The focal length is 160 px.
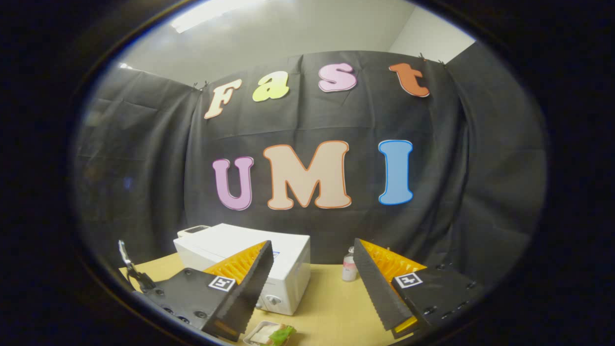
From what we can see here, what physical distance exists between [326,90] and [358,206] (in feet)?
2.002

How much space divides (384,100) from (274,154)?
1.878ft

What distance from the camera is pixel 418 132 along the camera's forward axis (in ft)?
1.800

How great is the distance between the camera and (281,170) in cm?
66.2

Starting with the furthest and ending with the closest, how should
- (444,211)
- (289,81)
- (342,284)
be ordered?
(289,81) → (444,211) → (342,284)

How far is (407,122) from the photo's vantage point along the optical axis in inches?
22.08

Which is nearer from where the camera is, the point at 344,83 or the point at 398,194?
the point at 398,194

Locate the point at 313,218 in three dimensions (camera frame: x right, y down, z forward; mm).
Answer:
(25, 213, 629)

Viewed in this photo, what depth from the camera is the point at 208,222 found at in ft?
2.482

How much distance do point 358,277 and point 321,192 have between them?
1.452ft

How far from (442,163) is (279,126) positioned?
2.540ft

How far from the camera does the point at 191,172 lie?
801mm

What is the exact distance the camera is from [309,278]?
49.9cm

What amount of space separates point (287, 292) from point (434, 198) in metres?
0.692

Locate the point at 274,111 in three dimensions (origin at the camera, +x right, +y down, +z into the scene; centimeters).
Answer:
(-16.2, -33.9, 70.3)

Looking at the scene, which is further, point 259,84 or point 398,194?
point 259,84

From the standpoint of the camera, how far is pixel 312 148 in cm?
64.0

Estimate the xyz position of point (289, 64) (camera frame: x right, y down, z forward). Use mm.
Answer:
(-111, -725, 723)

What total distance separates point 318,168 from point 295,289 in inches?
19.58

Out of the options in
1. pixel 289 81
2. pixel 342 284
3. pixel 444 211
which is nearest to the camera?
pixel 342 284

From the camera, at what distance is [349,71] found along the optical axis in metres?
0.641

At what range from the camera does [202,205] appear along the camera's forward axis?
769mm

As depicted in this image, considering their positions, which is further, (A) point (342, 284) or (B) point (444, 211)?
(B) point (444, 211)
